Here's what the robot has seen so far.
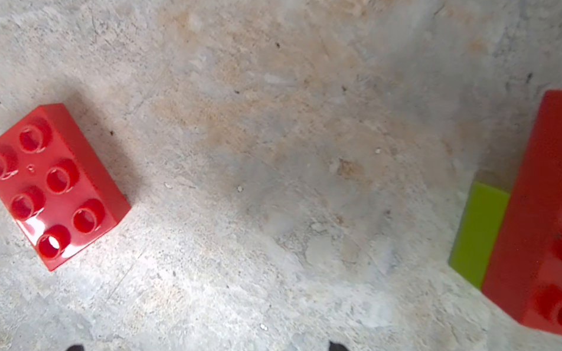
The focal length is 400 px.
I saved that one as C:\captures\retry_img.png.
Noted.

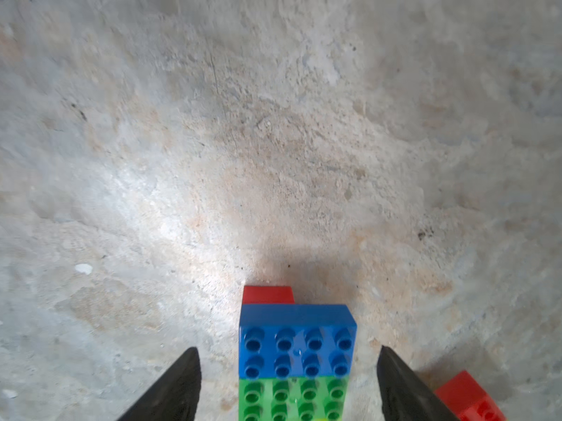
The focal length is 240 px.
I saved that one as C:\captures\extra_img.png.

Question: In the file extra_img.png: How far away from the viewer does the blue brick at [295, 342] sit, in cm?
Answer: 12.0 cm

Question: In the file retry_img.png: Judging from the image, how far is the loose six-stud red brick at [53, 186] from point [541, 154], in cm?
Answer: 15.6 cm

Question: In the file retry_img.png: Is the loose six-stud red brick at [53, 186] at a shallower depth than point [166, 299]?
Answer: yes

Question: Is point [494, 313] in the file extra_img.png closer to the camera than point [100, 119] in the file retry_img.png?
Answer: no

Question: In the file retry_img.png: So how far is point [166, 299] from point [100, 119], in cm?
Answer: 7.4 cm

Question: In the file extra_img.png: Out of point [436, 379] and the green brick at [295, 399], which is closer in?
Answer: the green brick at [295, 399]

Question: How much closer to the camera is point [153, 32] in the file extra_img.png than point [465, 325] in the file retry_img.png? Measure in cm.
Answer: 5.5 cm

